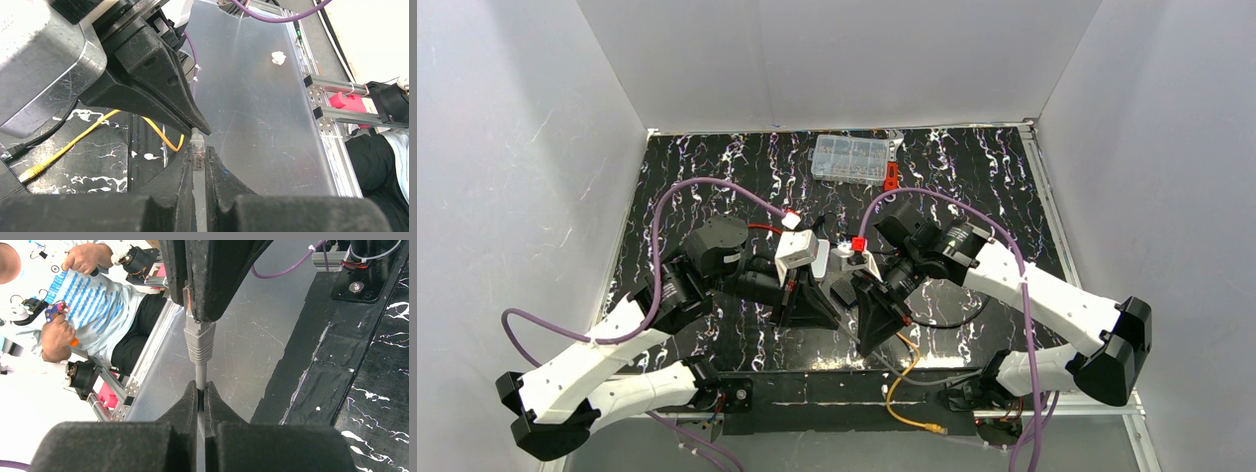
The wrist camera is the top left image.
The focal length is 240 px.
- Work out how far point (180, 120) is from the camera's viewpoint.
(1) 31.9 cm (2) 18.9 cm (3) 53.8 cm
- (2)
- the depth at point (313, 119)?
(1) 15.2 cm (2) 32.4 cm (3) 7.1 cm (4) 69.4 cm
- (4)
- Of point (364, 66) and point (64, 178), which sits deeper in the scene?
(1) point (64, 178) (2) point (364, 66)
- (2)
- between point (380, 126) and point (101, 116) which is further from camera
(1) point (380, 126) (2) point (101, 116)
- (1)
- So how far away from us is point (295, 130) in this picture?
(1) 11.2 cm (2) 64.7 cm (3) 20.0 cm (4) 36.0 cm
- (2)
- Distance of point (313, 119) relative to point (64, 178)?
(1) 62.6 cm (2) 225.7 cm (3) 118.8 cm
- (1)
